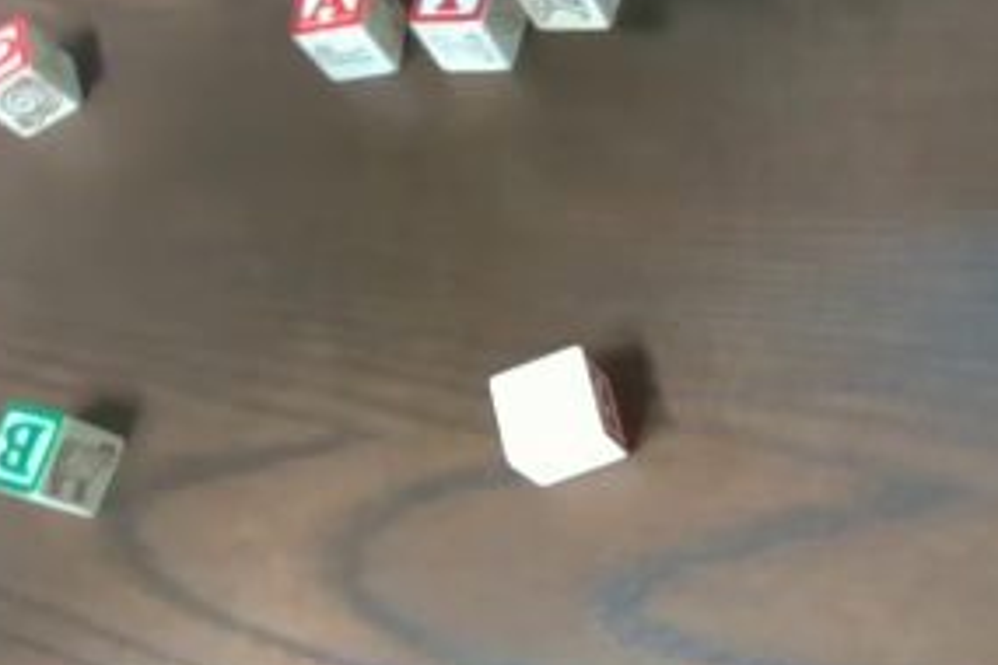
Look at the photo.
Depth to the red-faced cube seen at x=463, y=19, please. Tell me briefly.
40.1 cm, roughly.
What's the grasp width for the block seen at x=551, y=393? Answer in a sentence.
My estimate is 3.5 cm.
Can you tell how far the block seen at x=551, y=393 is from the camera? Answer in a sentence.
I'd estimate 34.2 cm.
